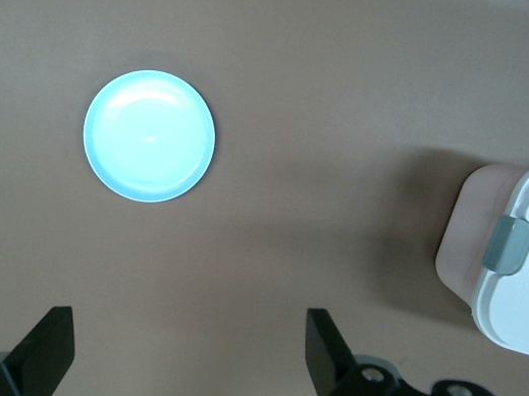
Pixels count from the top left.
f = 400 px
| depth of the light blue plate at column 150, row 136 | 56.9 cm |
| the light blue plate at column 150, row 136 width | 18.7 cm |
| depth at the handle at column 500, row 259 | 43.9 cm |
